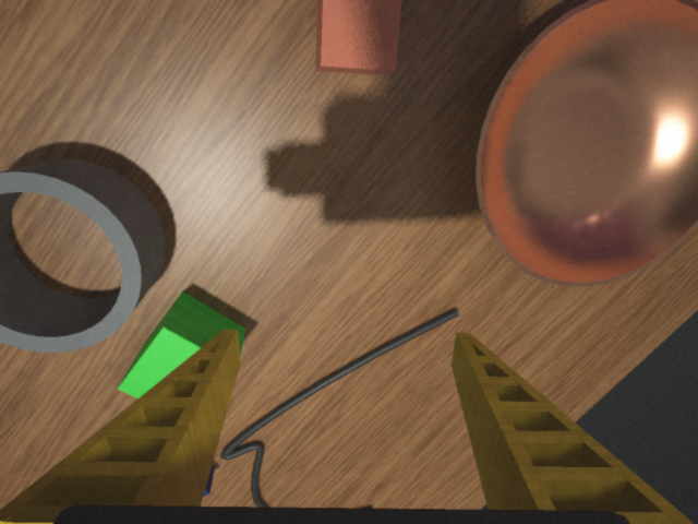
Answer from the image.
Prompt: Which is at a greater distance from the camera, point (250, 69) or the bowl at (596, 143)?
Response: The bowl at (596, 143).

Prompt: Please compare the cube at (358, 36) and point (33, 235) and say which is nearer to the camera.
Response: The cube at (358, 36).

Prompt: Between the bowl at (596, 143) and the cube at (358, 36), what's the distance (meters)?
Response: 0.172 meters.

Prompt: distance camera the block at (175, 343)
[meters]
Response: 0.235 meters.

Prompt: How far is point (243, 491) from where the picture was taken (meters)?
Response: 0.339 meters.

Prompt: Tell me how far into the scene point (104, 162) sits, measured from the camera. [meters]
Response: 0.242 meters.

